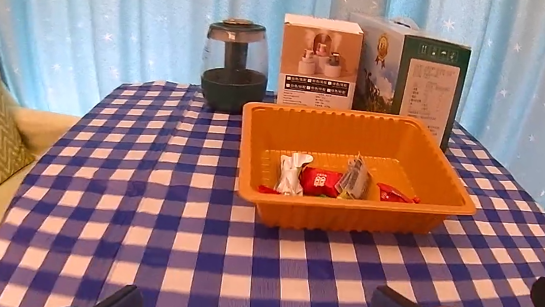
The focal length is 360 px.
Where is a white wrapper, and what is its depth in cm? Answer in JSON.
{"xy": [289, 173], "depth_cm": 45.2}
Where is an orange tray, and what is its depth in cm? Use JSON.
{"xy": [340, 131], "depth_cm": 52.2}
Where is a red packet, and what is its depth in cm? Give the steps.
Location: (318, 180)
Endpoints: (299, 179), (336, 185)
Size in the image = sqrt((336 - 299)^2 + (185 - 179)^2) = 37 px
True size ≈ 4.8 cm
Distance from the camera = focal length * true size / size in the image = 360 * 4.8 / 37 = 46.7 cm
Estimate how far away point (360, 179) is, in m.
0.441
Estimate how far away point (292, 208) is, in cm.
37.9
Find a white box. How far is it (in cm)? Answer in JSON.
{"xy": [321, 60], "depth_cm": 57.1}
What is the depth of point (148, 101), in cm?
69.6
